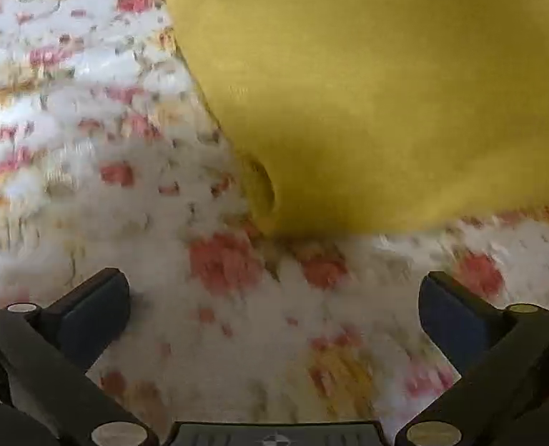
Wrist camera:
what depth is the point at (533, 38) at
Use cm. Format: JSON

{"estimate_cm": 29.6}

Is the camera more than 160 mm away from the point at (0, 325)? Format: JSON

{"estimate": false}

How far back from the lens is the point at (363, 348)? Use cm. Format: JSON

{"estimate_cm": 15.6}

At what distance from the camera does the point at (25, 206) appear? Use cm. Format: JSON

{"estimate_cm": 17.8}

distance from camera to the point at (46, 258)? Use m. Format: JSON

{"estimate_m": 0.163}

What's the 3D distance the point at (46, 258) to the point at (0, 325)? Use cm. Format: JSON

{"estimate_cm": 7.4}

